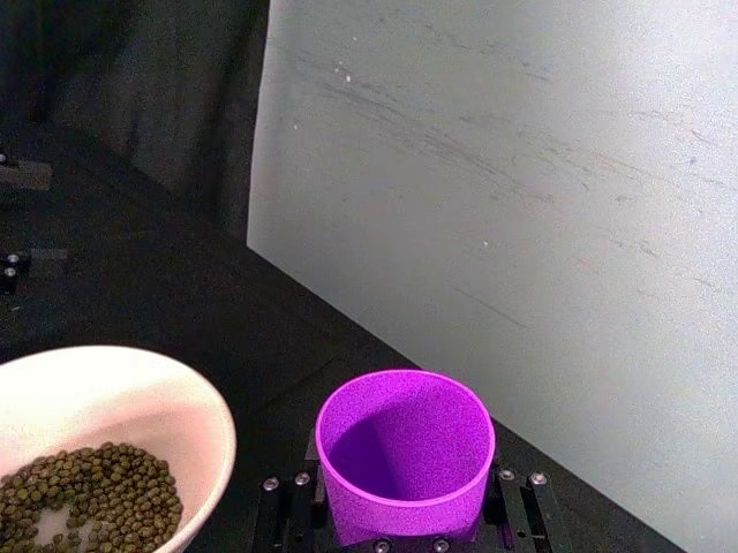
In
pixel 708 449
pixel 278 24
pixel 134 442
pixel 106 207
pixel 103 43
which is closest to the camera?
pixel 134 442

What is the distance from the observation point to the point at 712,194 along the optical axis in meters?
0.524

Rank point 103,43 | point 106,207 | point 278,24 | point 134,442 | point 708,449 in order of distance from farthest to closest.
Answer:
point 278,24
point 103,43
point 708,449
point 106,207
point 134,442

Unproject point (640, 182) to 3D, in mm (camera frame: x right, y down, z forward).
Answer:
(339, -118, 560)

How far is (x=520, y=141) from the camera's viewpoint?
0.625 meters

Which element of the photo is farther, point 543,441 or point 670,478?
point 543,441

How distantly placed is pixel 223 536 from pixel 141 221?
0.383 m

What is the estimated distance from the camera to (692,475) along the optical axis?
62.0 centimetres

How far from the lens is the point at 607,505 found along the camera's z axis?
366 millimetres

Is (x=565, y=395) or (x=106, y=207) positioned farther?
(x=565, y=395)

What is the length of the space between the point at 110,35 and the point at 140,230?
40.3cm

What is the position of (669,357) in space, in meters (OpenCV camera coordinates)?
(0.398, 0.107, 0.595)

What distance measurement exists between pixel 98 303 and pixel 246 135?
47.3 centimetres

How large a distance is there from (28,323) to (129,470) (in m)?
0.184

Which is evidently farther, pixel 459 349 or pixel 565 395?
pixel 459 349

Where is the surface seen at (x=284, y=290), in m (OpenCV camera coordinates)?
(-0.090, 0.015, 0.490)

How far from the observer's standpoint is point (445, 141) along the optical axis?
0.684 metres

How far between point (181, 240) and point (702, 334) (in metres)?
0.648

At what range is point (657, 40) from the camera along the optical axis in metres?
0.515

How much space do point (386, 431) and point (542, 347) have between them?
0.587 metres

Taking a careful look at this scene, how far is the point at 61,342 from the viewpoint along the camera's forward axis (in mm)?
354

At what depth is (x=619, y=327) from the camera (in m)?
0.619

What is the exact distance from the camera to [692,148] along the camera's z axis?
52.3cm
